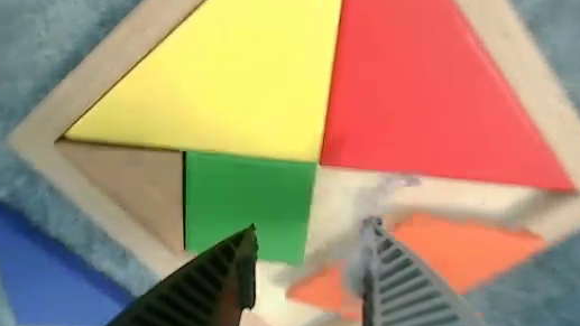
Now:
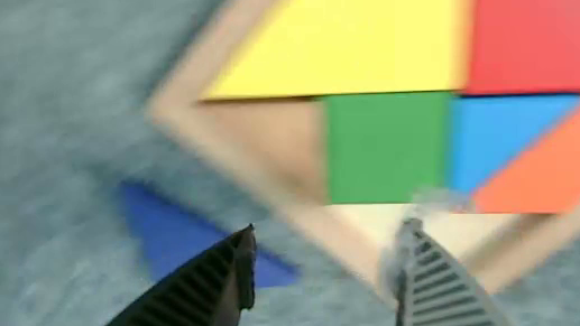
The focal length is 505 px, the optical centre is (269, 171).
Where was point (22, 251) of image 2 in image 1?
out of view
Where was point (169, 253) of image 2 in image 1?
[23, 284]
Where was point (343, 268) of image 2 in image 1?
hidden
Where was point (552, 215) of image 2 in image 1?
hidden
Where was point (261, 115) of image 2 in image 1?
[125, 161]
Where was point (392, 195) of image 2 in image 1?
hidden
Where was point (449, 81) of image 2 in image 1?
[308, 155]
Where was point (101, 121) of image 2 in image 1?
out of view
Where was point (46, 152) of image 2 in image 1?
out of view
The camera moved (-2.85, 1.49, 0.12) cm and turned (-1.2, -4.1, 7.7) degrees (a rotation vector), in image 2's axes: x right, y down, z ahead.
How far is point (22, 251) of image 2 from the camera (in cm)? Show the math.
Match in image 1: out of view, so can't triangulate
Estimated depth ≈ 18.1 cm
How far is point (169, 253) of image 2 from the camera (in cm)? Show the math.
Match in image 1: (23, 284)
Lens distortion: small
Corrected for the turn = (23, 284) rotated by (1.2, 4.1, -7.7) degrees = (83, 298)
Disparity in x = 83 − 169 = -86 px
Pixels from centre = 83 − 269 = -186 px
Depth = (focal length × move right − pixels from centre × move ahead) ÷ disparity = (505 × (-2.85) − (-186) × 0.12) ÷ (-86) = (-1439.25 − (-22.32)) ÷ (-86) = -1416.93 ÷ (-86) = 16.5 cm
